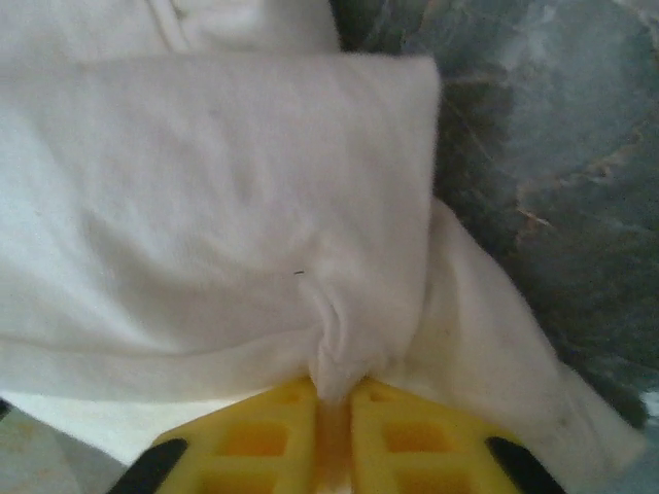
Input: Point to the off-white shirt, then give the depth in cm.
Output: (207, 227), 8.0 cm
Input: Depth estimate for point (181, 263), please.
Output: 8.3 cm.
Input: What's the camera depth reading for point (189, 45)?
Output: 9.0 cm.
